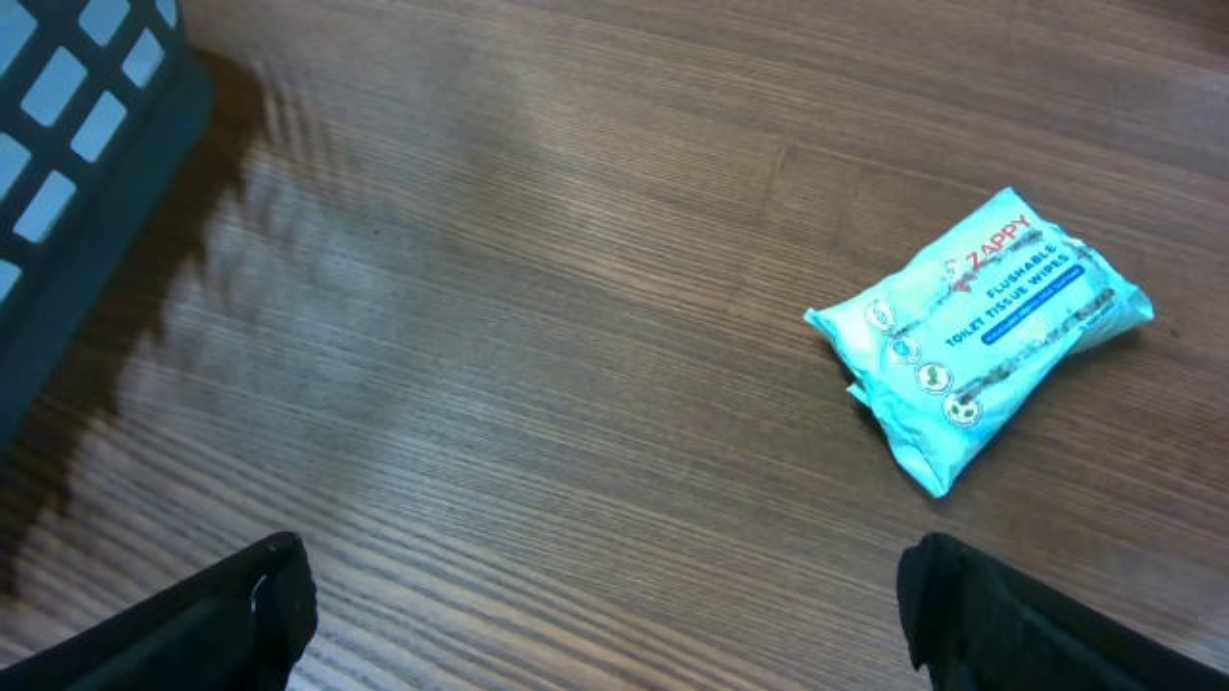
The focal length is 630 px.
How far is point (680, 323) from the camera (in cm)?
27.4
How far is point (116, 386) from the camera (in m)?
0.26
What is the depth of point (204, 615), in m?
0.07
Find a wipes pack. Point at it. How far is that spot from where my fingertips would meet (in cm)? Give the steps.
Where the fingertips would meet: pixel (609, 567), depth ≈ 9.5 cm
Wipes pack: pixel (1009, 296), depth ≈ 24.2 cm
Ahead = object depth − fingertip depth = 24.2 − 9.5 = 14.7 cm
Right of the fingertips ≈ 15.5 cm
Down from the fingertips ≈ -5.4 cm
Distance = √(ahead² + right² + down²) = √(14.7² + 15.5² + (-5.4)²) = 22.0 cm
